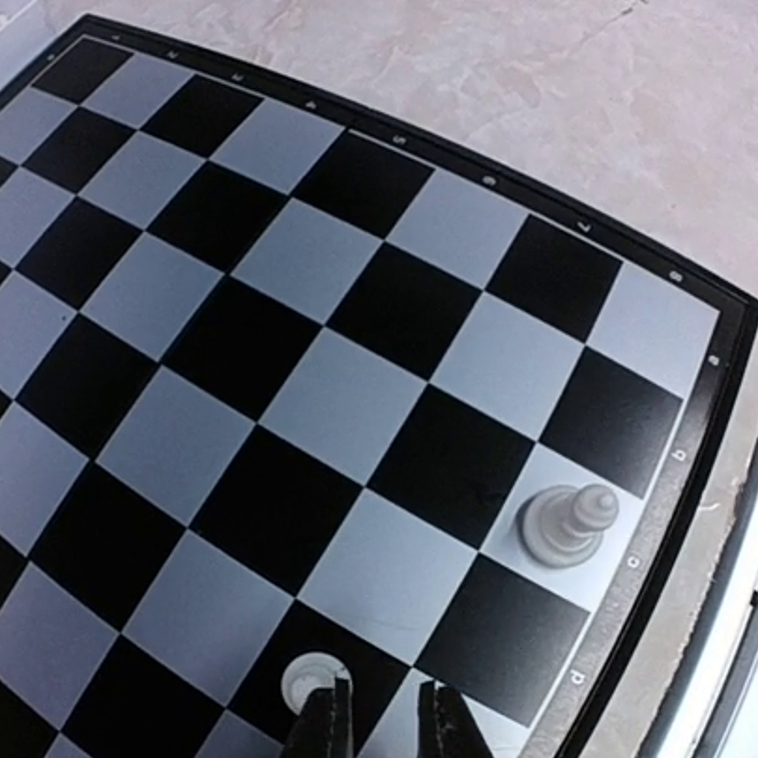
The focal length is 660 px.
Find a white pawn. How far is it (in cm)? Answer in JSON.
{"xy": [566, 521], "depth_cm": 13.5}
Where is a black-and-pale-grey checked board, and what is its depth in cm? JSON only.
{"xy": [191, 393], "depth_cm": 16.8}
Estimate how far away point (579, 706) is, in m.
0.14
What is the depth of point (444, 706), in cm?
8.2
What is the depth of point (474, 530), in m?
0.15
